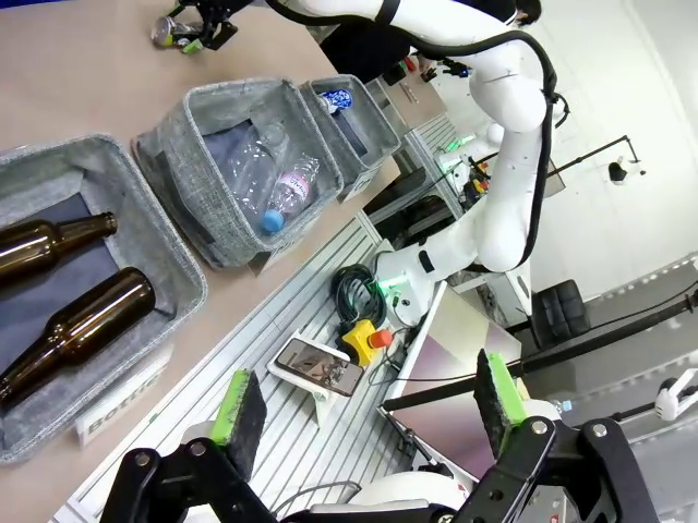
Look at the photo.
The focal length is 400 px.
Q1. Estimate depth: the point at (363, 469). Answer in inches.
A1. 29.3 inches from the camera.

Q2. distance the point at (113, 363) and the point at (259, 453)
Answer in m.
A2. Straight line: 0.328 meters.

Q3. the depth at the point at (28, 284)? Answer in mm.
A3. The depth is 302 millimeters.

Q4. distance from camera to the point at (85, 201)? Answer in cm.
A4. It's about 37.6 centimeters away.

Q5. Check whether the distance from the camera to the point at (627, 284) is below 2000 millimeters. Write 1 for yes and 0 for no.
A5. 0

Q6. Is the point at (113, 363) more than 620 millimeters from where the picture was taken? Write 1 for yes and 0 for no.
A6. 0

